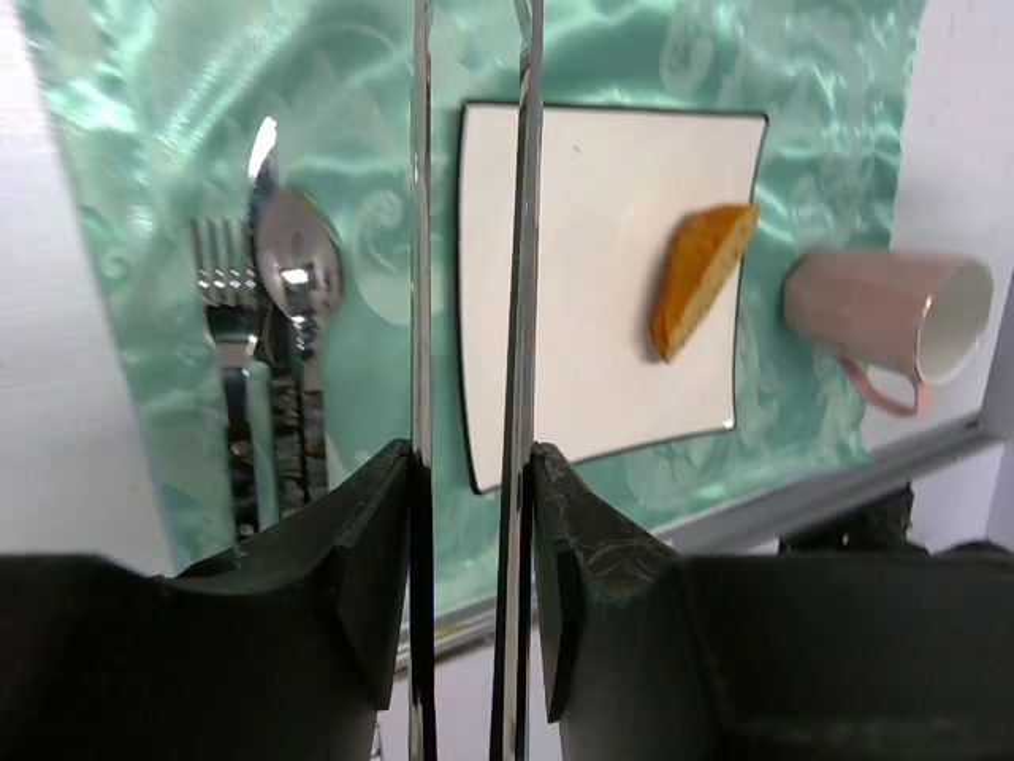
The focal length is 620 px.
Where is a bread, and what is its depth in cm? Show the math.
Location: (713, 238)
Opposite edges: (657, 349), (730, 204)
Span in pixels = √((730 - 657)² + (349 - 204)²) = 162 px
True span ≈ 9.8 cm
Distance = focal length · true span / span in pixels = 620 · 9.8 / 162 = 37.5 cm
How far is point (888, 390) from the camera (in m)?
0.51
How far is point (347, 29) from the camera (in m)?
0.28
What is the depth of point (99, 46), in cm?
23.9
